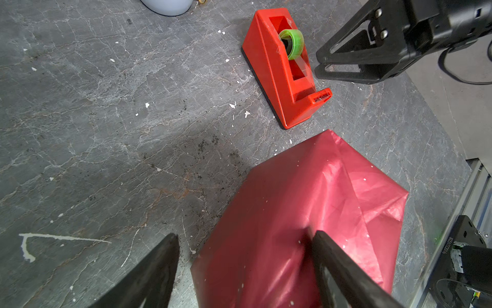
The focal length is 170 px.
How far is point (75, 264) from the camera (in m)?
0.155
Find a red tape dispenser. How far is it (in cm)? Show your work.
Position in the image: (274, 48)
Edges: (257, 78), (306, 52)
Apparent size = √((306 − 257)² + (78 − 52)²) = 55 px
Actual size ≈ 7.9 cm
Depth = focal length × actual size ÷ apparent size = 170 × 7.9 ÷ 55 = 24.4 cm
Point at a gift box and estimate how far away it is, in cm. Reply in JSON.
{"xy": [316, 187], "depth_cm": 10.0}
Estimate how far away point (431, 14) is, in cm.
14.8
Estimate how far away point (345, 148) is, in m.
0.120
